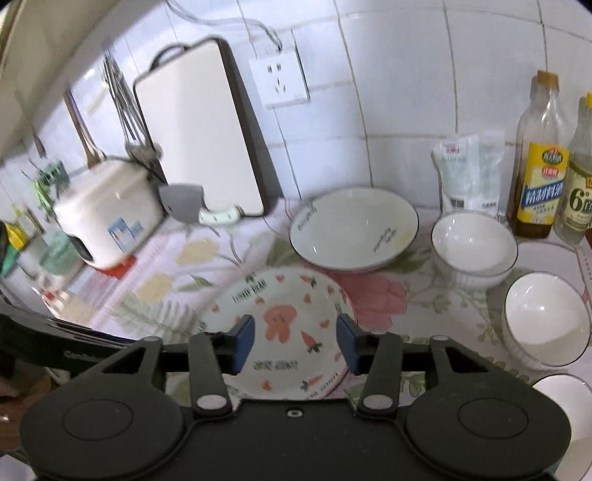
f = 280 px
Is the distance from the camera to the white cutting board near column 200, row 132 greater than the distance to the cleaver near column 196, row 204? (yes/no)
no
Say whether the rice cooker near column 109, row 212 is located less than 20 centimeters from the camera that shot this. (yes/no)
no
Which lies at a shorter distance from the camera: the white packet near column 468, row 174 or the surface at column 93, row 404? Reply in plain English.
Looking at the white packet near column 468, row 174 and the surface at column 93, row 404, the camera sits closer to the surface at column 93, row 404.
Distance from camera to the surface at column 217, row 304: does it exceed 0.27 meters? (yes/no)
yes
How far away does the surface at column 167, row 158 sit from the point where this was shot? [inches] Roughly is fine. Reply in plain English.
The estimated depth of the surface at column 167, row 158 from the camera is 23 inches.
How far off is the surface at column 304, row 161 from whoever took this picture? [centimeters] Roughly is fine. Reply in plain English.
From the viewpoint of this photo, the surface at column 304, row 161 is 52 centimeters away.
